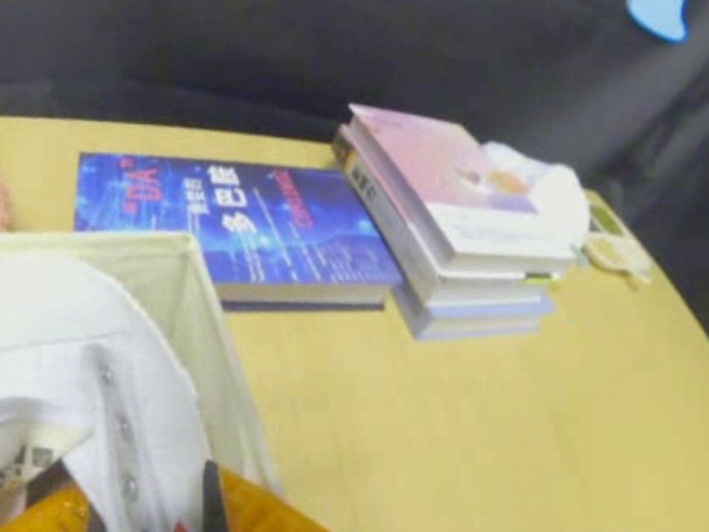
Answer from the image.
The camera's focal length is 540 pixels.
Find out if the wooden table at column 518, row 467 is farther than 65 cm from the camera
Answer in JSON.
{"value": false}
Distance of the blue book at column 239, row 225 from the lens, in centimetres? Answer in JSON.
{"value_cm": 42.8}
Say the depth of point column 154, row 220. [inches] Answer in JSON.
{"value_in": 15.6}
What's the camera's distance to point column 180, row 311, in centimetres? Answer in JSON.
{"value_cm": 21.5}
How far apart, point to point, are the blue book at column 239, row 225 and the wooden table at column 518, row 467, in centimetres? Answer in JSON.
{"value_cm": 32.4}
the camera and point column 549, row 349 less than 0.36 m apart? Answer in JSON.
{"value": false}
